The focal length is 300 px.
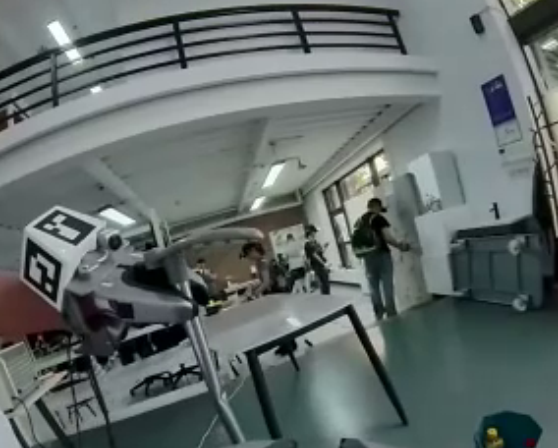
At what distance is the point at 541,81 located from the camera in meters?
2.13

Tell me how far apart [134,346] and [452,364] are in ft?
10.90

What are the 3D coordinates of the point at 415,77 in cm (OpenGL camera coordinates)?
(142.4, 166.5, -304.5)

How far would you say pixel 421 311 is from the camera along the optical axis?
284.2 centimetres

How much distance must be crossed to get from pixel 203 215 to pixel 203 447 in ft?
12.29

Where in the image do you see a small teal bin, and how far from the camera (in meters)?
(507, 441), 0.646 meters

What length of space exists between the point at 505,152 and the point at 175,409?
384.9 centimetres

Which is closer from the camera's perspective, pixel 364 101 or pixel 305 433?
pixel 305 433

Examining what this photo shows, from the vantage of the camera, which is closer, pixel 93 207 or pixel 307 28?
pixel 307 28

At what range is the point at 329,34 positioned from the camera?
3.11 m

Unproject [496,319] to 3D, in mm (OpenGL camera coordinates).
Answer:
(1785, -711, -1978)

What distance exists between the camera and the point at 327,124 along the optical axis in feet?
13.34

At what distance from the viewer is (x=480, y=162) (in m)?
2.71

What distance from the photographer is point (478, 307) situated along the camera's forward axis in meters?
2.38

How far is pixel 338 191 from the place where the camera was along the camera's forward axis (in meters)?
4.80

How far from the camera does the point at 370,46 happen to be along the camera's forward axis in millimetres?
3194

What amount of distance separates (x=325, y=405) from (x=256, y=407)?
54.7cm

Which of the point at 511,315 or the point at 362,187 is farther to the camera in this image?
the point at 362,187
